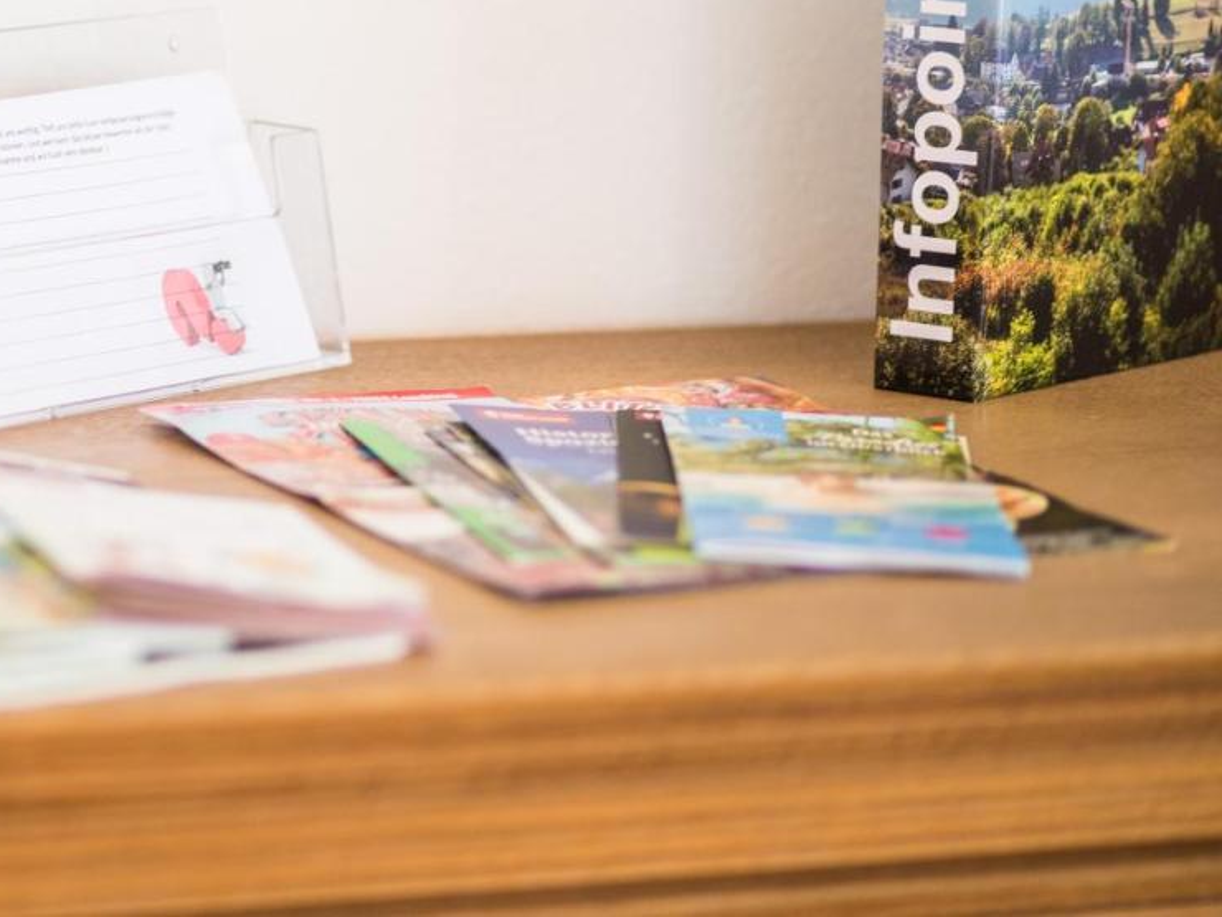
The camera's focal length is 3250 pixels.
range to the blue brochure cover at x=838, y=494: 111 cm
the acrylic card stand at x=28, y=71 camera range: 132 cm
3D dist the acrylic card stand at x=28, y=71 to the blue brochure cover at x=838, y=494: 39 cm
